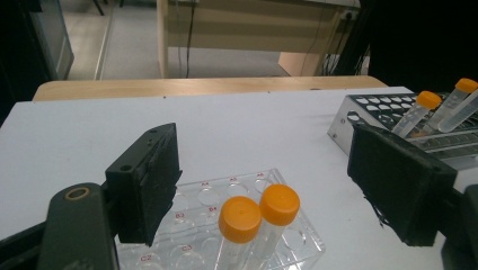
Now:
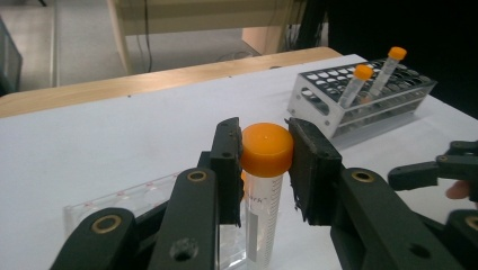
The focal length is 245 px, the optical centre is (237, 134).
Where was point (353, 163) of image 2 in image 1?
hidden
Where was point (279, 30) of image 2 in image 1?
[317, 59]
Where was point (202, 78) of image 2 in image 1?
[239, 90]
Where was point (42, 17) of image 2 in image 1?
[98, 24]
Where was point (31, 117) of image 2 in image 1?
[67, 104]
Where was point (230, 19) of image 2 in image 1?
[270, 42]
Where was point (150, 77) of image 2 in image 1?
[187, 82]
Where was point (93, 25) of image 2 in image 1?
[140, 35]
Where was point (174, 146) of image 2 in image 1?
[202, 154]
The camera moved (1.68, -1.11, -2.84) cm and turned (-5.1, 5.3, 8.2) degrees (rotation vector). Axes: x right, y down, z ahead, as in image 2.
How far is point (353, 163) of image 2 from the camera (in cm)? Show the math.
In image 1: hidden, so can't triangulate
Depth: about 35.9 cm
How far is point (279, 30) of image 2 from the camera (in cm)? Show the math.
In image 1: (317, 59)
Lens distortion: small
Corrected for the turn = (317, 59) rotated by (5.1, -5.3, -8.2) degrees = (282, 27)
Parallax in x = 282 - 279 = 3 px, too small to triangulate
Depth: about 181.5 cm
